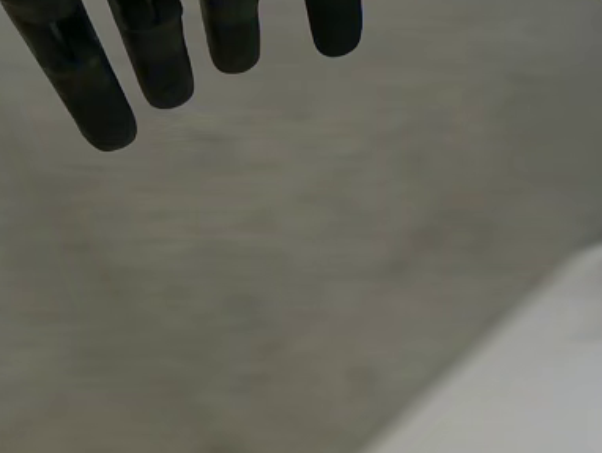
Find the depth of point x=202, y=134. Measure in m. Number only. 0.705
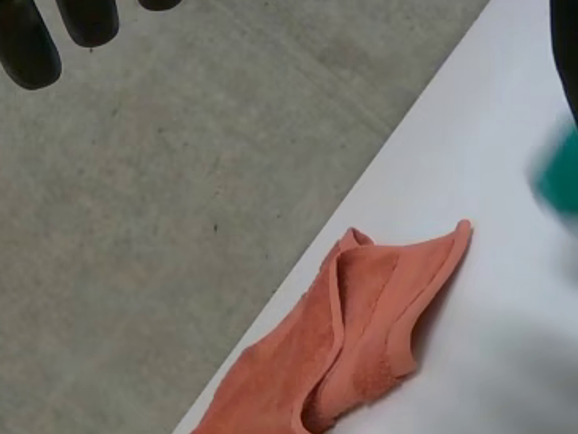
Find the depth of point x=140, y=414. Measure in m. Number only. 0.699
